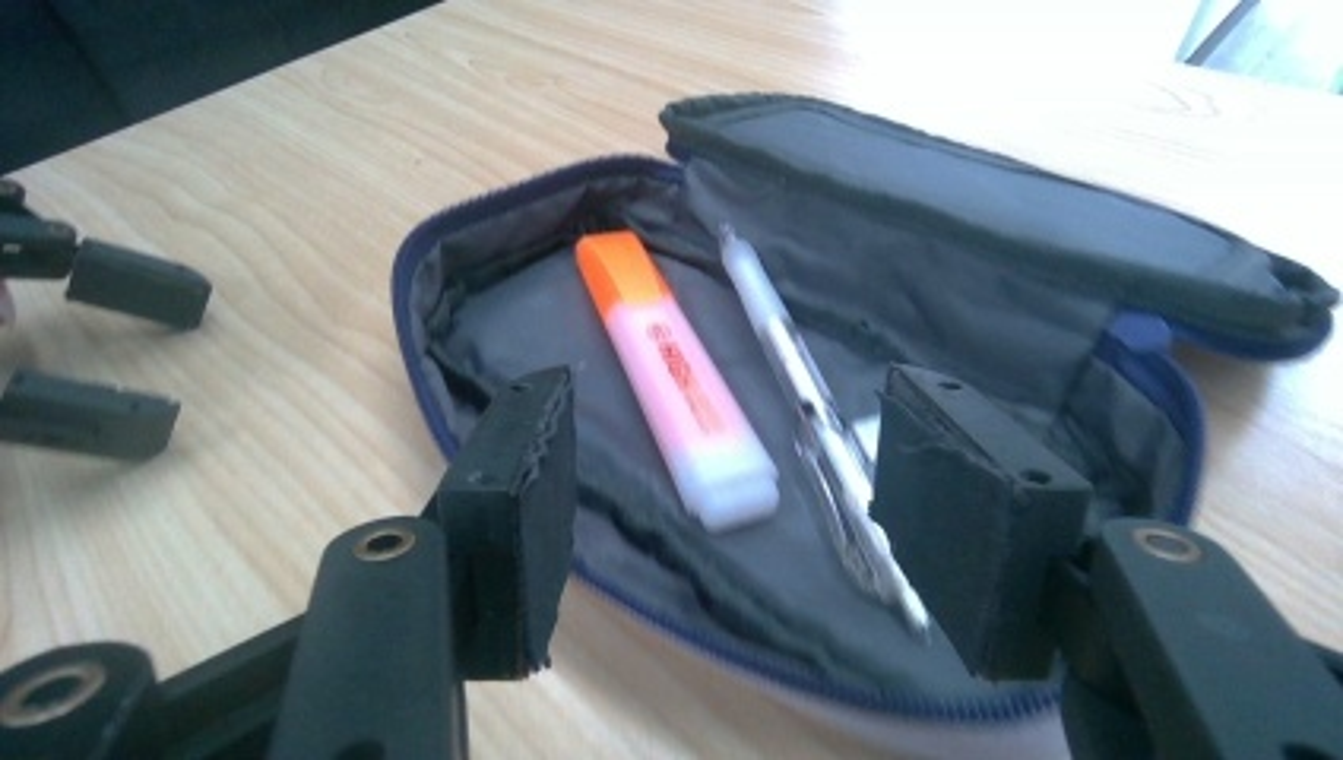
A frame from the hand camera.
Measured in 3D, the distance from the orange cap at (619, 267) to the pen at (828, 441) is 0.096 m.
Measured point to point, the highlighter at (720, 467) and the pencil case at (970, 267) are 0.096 m apart.
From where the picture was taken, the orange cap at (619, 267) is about 0.235 m away.
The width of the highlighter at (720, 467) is 0.023 m.
